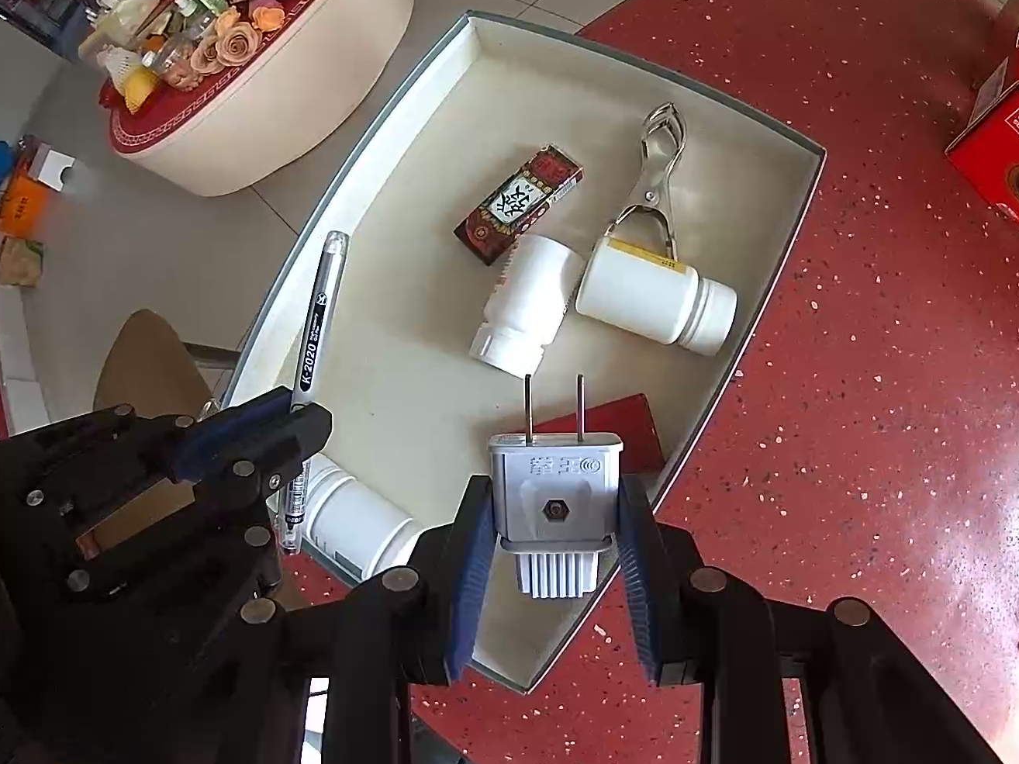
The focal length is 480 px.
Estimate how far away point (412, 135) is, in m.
0.242
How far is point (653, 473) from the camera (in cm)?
20.2
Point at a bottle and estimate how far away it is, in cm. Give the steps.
Position in the image: (526, 306)
Edge pixels: (499, 368), (555, 241)
Size in pixels = √((555 - 499)² + (368 - 241)²) = 139 px
Physical size ≈ 5.7 cm
Depth = focal length × physical size / size in pixels = 480 × 5.7 / 139 = 19.7 cm
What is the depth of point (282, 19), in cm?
54.0
